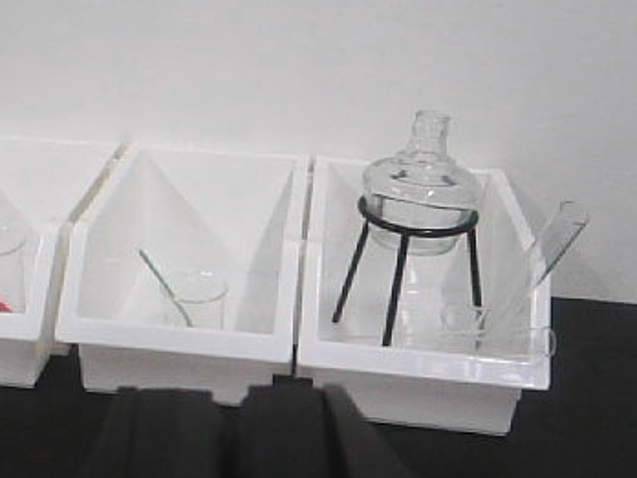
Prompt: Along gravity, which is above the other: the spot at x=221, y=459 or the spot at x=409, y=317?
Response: The spot at x=221, y=459 is higher.

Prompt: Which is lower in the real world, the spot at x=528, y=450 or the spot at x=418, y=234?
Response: It's the spot at x=528, y=450.

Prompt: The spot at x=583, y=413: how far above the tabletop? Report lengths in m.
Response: It's 0.000 meters up.

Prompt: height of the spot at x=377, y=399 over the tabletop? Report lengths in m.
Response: It's 0.021 meters up.

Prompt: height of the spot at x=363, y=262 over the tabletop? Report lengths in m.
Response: It's 0.068 meters up.

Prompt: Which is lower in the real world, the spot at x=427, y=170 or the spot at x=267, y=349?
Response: The spot at x=267, y=349 is lower.

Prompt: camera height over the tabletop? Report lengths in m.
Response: It's 0.359 meters up.

